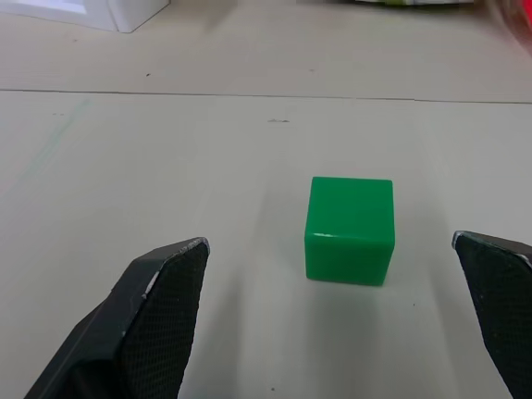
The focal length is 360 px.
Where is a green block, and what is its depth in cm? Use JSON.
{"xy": [350, 230], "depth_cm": 11.4}
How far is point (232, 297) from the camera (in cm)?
13.1
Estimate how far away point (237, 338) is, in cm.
12.0
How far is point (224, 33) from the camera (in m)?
0.276
